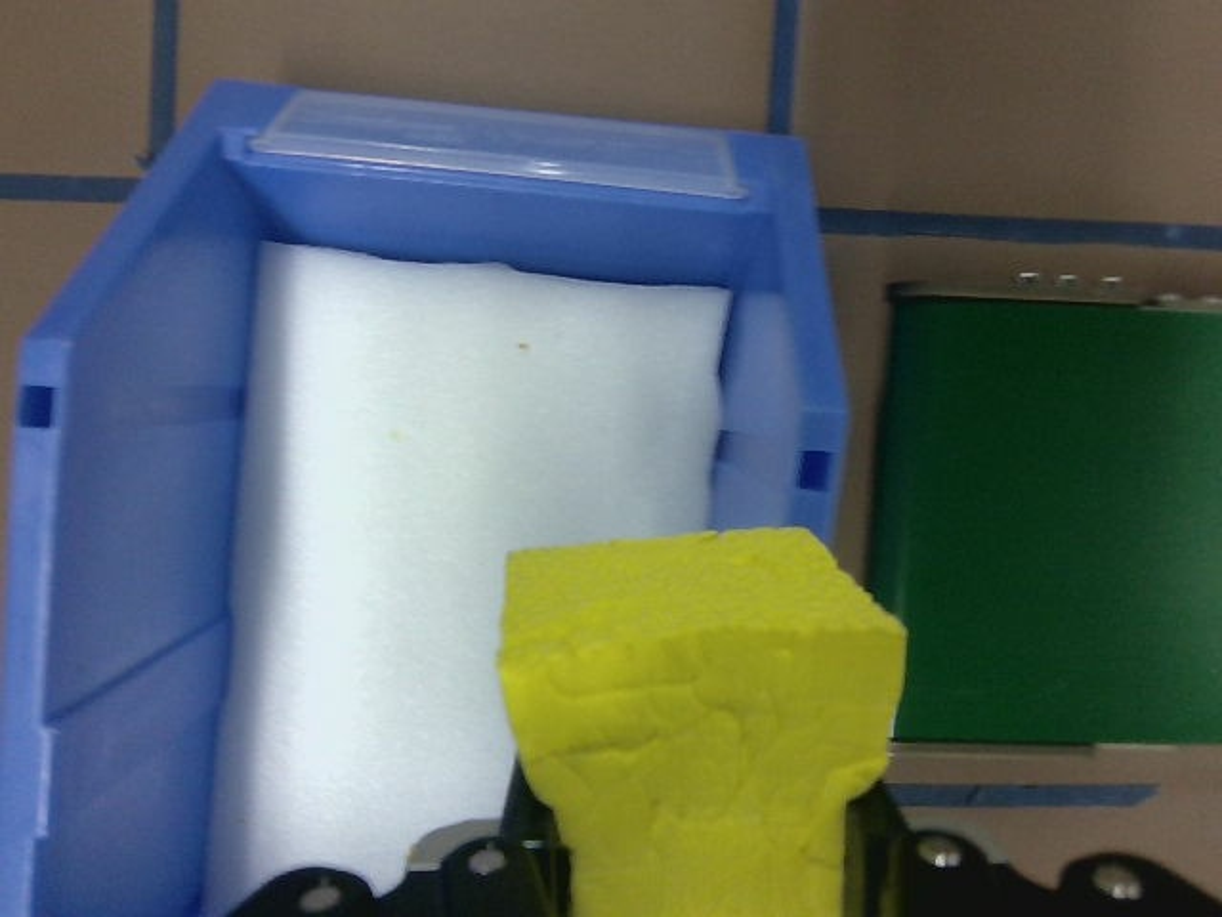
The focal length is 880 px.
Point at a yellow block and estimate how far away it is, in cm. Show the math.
Position in the image: (701, 682)
Edges: (512, 723), (890, 723)
Size in the image = 890 - 512 = 378 px
Real size ≈ 5.5 cm
Depth = focal length * real size / size in the image = 880 * 5.5 / 378 = 12.8 cm
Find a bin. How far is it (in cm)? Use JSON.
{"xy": [134, 362], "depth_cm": 24.4}
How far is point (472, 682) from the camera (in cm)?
33.0
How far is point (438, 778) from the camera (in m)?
0.331
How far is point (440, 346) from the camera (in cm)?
31.9
